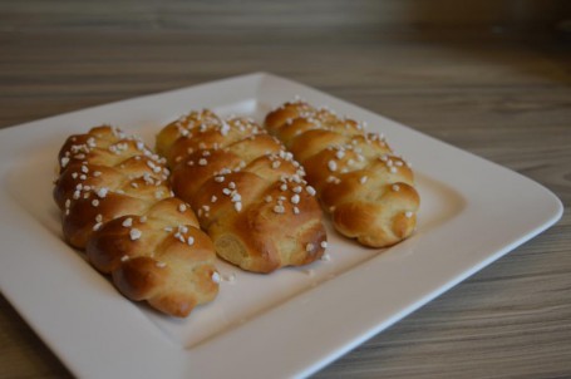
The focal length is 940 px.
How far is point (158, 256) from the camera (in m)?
0.47
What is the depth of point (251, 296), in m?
0.49
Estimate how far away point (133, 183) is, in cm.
51.8
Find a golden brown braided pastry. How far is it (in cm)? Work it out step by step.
Pixel: (134, 221)
Edges: (69, 138), (197, 304)
Apparent size = sqrt((197 - 69)^2 + (304 - 138)^2) = 210 px
True size ≈ 11.0 cm
Distance from the camera = focal length * true size / apparent size = 940 * 11.0 / 210 = 49.2 cm
